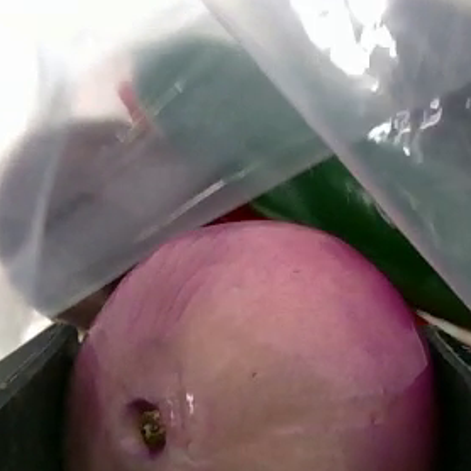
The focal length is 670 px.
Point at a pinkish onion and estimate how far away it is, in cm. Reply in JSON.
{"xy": [251, 443], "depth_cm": 10.4}
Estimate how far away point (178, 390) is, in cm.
10.7
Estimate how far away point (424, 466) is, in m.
0.12
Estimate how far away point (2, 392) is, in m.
0.10
